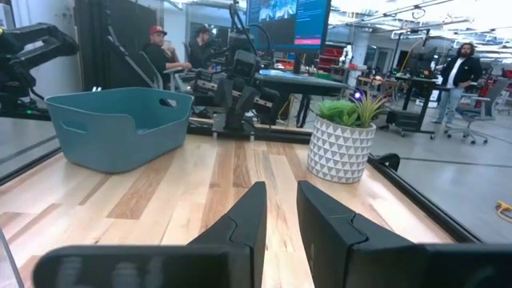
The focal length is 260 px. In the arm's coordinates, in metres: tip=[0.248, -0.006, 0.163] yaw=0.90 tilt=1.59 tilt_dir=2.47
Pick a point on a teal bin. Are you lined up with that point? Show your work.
Teal bin: pixel (120, 126)
Where the gripper would land, going straight down: below the picture
Gap right in the picture: about -0.231 m
Gap up in the picture: about 0.331 m
Picture right, in the arm's axes = (cos(yaw), sin(yaw)) = (cos(0.90), sin(0.90)) = (0.622, 0.783)
Picture up, in the arm's axes = (-sin(yaw), cos(yaw)) = (-0.783, 0.622)
Move = gap right * picture right + gap up * picture up = -0.231 * (0.622, 0.783) + 0.331 * (-0.783, 0.622) = (-0.403, 0.025) m
Goal = tip + move = (0.248, -0.006) + (-0.403, 0.025) = (-0.155, 0.019) m
Distance to move = sqrt((-0.403)^2 + 0.025^2) = 0.404 m
Lined up (within 0.02 m)? 0.404 >= 0.02, so no
